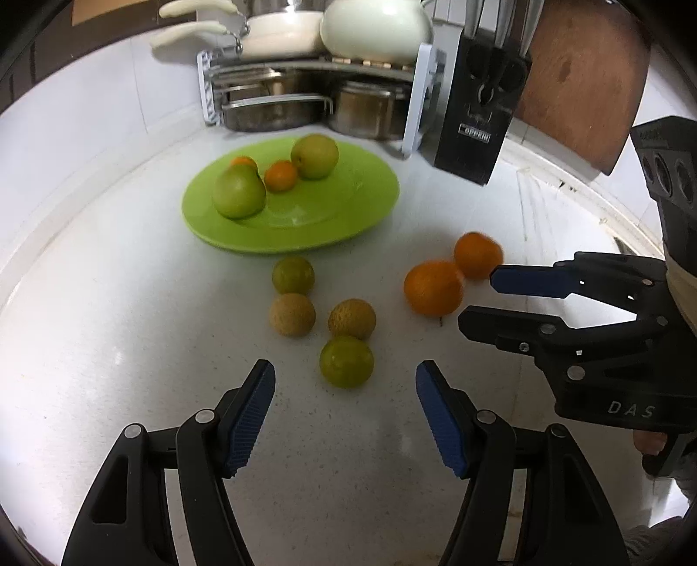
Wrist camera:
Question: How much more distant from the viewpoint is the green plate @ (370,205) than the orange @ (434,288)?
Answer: 3 inches

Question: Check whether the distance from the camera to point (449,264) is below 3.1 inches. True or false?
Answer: false

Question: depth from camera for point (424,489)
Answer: 5 inches

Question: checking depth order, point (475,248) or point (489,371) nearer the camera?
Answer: point (489,371)

